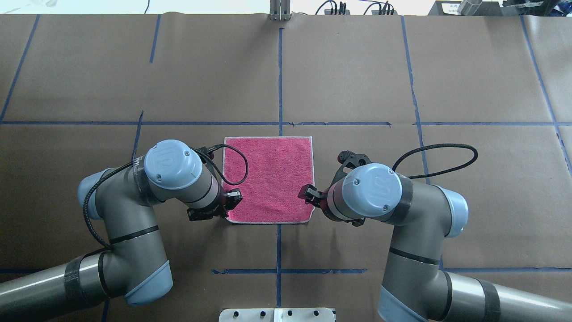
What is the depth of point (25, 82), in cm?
93.4
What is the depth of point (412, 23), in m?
1.028
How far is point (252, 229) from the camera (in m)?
0.790
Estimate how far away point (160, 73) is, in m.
0.947
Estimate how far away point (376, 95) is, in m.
0.933
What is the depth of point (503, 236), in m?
0.789
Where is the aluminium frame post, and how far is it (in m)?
(279, 10), 0.992 m
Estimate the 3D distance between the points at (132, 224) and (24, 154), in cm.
61.9
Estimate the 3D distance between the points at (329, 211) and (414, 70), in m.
0.619
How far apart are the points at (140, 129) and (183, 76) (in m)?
0.205
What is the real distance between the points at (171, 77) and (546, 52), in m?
1.174
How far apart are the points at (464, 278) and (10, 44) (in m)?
1.358
